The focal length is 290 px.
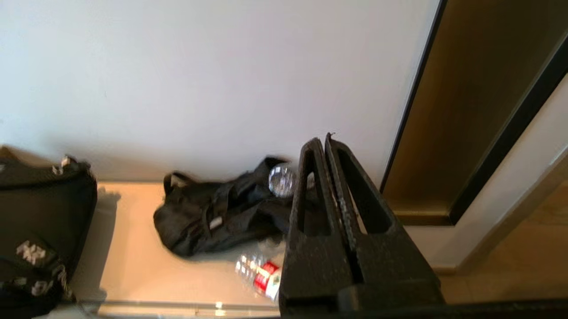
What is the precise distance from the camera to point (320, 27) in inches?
20.66

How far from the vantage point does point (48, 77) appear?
62.5 cm

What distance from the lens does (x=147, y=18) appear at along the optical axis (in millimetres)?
525

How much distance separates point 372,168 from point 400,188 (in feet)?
0.554

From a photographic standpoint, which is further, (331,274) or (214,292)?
(214,292)

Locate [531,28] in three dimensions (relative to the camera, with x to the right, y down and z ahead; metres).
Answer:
(0.450, -0.244, 0.523)

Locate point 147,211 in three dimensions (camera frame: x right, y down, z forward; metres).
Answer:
(-0.389, 0.142, 0.803)

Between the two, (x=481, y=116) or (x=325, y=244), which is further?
(x=481, y=116)

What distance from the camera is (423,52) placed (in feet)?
1.790

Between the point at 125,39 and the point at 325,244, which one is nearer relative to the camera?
the point at 325,244

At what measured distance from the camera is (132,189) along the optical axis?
2.829 feet

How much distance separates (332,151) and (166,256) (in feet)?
2.340

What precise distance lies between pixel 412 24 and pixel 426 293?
0.564m

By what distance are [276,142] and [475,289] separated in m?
1.383

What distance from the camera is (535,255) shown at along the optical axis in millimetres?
1532

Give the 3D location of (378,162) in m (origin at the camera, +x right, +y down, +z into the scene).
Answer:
(0.252, 0.005, 0.783)

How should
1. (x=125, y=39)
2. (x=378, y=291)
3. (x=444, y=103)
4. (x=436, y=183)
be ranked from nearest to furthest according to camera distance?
(x=378, y=291)
(x=125, y=39)
(x=444, y=103)
(x=436, y=183)

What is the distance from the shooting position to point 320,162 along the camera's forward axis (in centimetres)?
11.2

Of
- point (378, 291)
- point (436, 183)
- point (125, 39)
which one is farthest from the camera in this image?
point (436, 183)

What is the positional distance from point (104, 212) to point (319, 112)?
0.669 meters

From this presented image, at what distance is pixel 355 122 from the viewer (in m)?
0.683

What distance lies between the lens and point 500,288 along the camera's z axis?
1434 mm

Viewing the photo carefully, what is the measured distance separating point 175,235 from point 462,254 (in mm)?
1192
